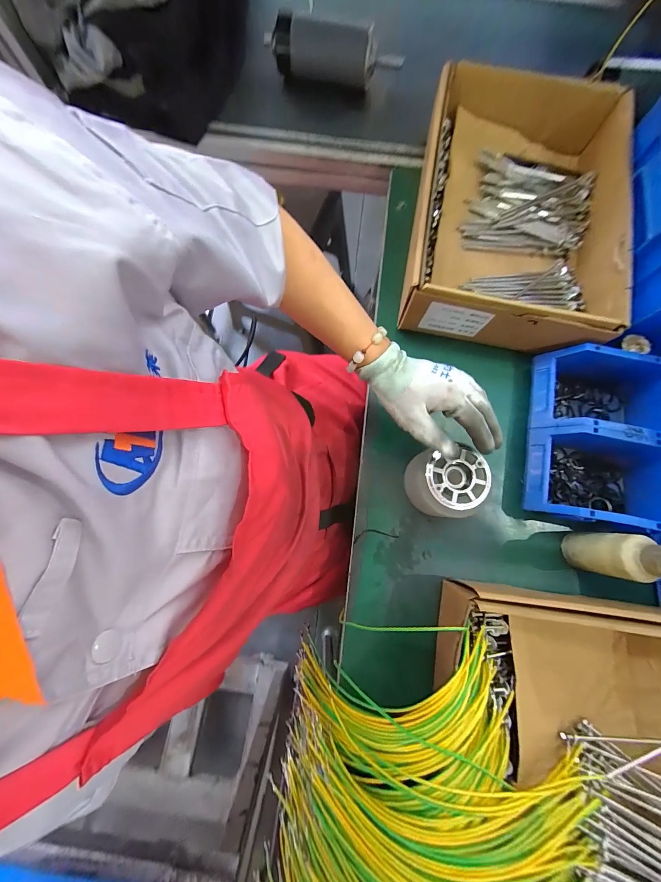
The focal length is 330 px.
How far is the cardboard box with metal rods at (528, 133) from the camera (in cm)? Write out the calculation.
Edge pixels: (516, 69), (516, 351)
True size: about 40.0 cm
Size in pixels = 351 - 69 = 282 px
Depth = focal length * true size / size in pixels = 330 * 40.0 / 282 = 46.8 cm
